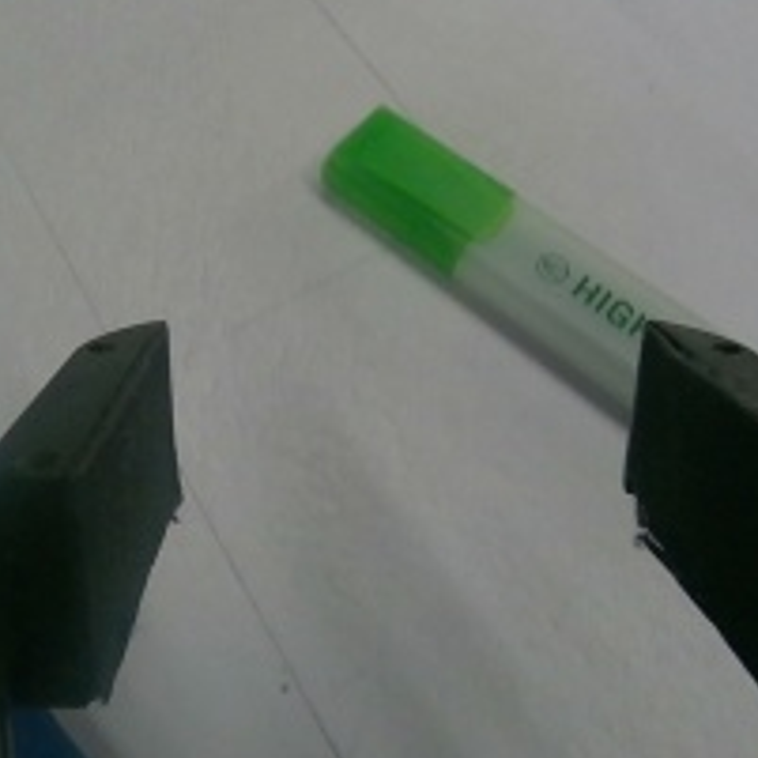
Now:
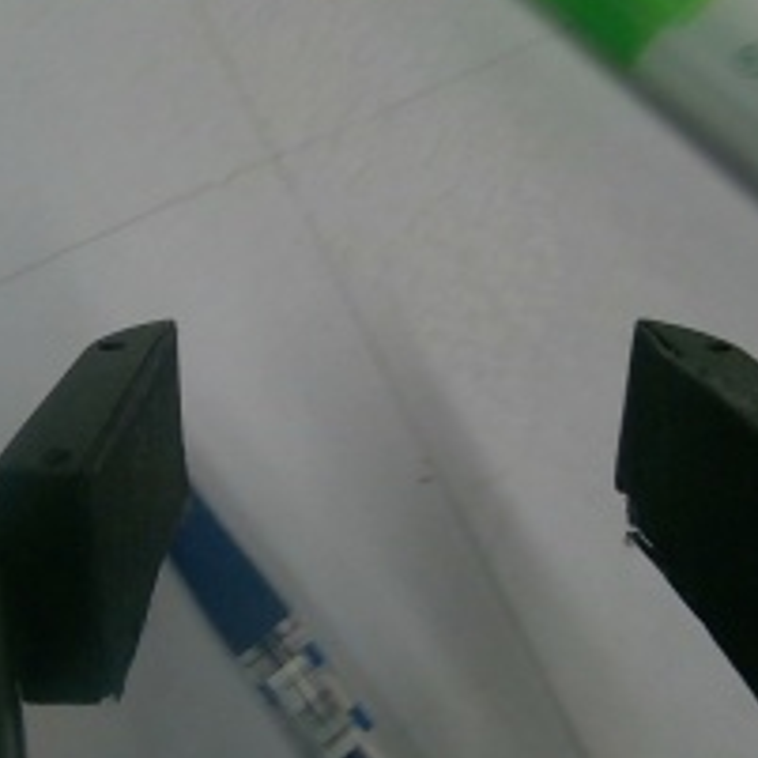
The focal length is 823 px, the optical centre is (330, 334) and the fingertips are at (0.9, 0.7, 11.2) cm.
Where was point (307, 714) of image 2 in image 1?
out of view
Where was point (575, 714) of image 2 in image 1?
out of view
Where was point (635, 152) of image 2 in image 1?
[463, 352]
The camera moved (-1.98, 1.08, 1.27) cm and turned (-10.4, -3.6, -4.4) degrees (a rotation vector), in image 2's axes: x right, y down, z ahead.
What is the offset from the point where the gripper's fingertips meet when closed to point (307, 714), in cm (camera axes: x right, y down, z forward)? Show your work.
Same point in image 1: out of view, so can't triangulate
Depth by eye ~ 13.0 cm
Right of the camera = (x - centre x) * depth / focal length = (307 - 330) * 13.0 / 823 = -0.4 cm
Down from the camera = (y - centre y) * depth / focal length = (714 - 334) * 13.0 / 823 = 6.0 cm
From the fingertips = (right, down, depth) - fingertips = (-0.4, 6.0, 13.0) - (0.9, 0.7, 11.2) = (-1.3, 5.3, 1.8) cm
Between the fingers? no
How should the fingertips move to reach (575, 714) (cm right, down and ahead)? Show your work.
Same point in image 1: out of view, so can't triangulate
Depth by eye ~ 14.0 cm
Right of the camera = (x - centre x) * depth / focal length = (575 - 330) * 14.0 / 823 = 4.2 cm
Down from the camera = (y - centre y) * depth / focal length = (714 - 334) * 14.0 / 823 = 6.5 cm
From the fingertips = (right, down, depth) - fingertips = (4.2, 6.5, 14.0) - (0.9, 0.7, 11.2) = (3.3, 5.8, 2.8) cm
Between the fingers? no
